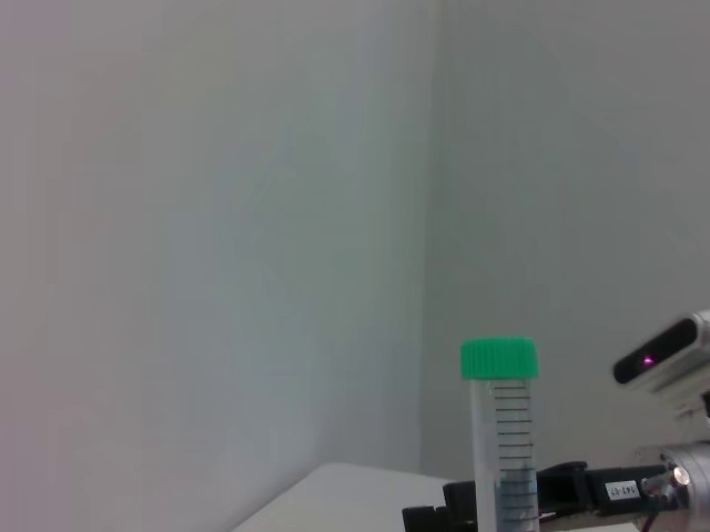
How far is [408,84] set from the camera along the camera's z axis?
42.29 inches

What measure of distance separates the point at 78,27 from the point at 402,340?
73.1 cm

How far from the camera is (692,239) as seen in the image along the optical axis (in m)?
1.039

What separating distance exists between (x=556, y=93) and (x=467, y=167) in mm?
182

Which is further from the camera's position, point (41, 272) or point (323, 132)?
point (323, 132)

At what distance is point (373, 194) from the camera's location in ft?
3.179

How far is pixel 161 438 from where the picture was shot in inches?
22.51

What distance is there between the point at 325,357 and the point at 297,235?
170mm

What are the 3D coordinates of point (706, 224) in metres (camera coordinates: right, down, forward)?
(0.542, -0.067, 1.032)

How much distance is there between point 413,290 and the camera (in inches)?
44.39

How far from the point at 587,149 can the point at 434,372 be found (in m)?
0.451

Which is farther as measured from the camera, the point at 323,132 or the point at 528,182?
the point at 528,182

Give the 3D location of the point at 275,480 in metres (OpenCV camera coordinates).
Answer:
(-0.079, 0.233, 0.747)

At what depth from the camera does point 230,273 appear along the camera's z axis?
2.139ft

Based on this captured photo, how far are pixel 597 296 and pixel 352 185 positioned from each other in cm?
46.6

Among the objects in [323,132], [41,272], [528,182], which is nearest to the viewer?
[41,272]

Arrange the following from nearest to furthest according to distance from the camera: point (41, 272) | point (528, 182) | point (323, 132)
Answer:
1. point (41, 272)
2. point (323, 132)
3. point (528, 182)

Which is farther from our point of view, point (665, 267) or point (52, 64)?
point (665, 267)

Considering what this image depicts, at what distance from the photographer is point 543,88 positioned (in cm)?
111.5

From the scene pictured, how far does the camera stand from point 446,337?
1.174 metres

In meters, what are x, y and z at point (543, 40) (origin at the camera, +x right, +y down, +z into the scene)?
(0.319, -0.374, 1.113)

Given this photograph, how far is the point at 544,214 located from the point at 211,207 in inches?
26.45

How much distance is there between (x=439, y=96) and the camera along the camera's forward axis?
117.2 centimetres
